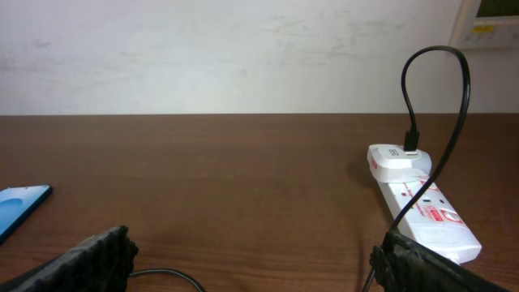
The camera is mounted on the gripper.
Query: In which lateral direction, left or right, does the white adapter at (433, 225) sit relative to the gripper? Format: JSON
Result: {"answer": "right"}
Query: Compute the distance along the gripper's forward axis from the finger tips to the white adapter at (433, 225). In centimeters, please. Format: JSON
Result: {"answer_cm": 14.7}
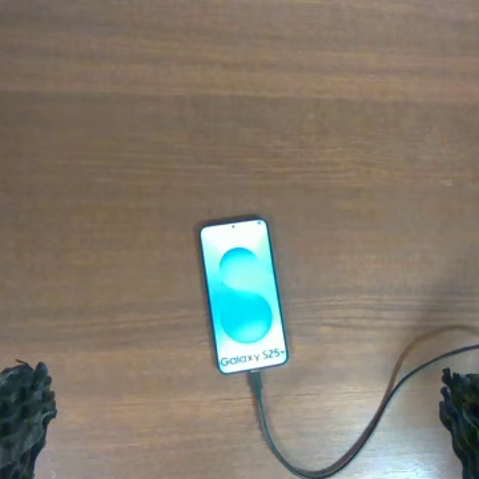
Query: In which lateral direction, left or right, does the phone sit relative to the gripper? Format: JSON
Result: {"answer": "left"}
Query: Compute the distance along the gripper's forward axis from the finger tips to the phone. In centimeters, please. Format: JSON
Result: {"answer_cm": 31.0}
